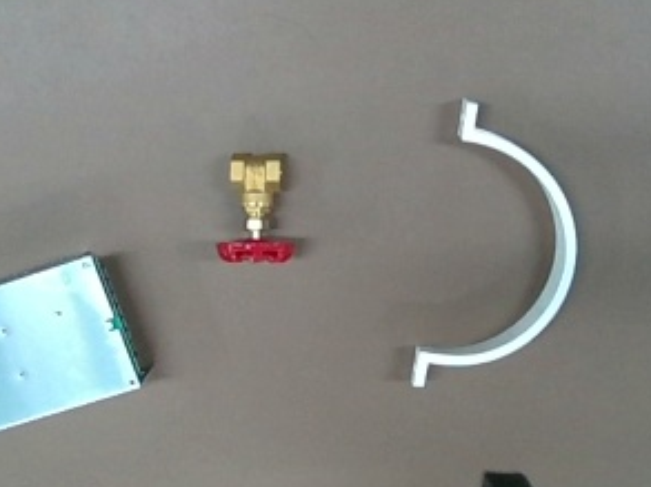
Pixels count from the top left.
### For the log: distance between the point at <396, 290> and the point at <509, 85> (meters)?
roughly 0.161 meters

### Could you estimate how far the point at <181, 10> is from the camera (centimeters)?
Estimated at 57.4 centimeters.

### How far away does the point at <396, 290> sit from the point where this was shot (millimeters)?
It's about 615 millimeters away.

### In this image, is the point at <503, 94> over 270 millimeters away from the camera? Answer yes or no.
yes

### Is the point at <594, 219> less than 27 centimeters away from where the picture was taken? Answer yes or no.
no

